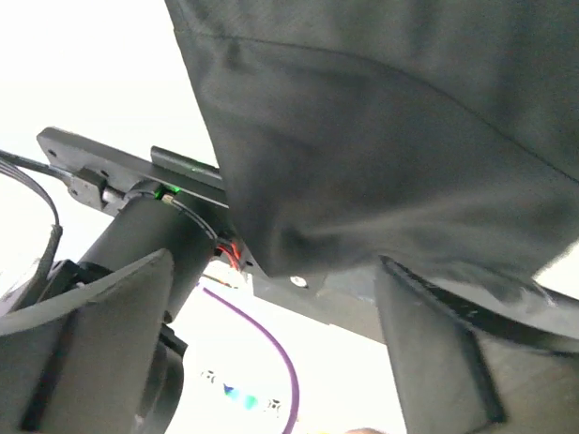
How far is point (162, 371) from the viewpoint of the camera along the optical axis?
16.8 cm

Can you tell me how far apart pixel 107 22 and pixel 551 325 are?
26.0 centimetres

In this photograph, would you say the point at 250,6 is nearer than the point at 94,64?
Yes

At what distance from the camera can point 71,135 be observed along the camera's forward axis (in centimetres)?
23.0

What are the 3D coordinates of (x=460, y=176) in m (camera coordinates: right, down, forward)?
(0.068, -0.016, 0.147)

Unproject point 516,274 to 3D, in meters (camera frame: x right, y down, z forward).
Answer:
(0.109, 0.027, 0.175)

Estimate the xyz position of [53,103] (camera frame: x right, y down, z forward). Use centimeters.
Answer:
(-13.8, -6.7, 21.2)

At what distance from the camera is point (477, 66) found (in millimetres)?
114

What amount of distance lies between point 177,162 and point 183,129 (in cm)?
2.5

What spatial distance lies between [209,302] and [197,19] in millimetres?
274

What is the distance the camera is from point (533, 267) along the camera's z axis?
0.17 metres

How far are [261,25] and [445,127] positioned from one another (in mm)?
76

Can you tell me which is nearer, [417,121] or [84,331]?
[84,331]

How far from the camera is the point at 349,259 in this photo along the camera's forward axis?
216 millimetres

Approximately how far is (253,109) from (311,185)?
4.6 cm

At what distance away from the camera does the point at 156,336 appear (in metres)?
0.13

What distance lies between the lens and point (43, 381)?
0.238ft

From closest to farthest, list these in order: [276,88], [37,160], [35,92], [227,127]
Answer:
1. [276,88]
2. [227,127]
3. [35,92]
4. [37,160]

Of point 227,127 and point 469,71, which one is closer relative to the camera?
point 469,71

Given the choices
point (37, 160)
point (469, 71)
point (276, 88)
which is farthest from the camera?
point (37, 160)

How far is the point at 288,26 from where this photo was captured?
0.13 m

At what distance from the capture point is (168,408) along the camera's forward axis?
16.5 cm

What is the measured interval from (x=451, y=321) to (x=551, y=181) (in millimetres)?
86
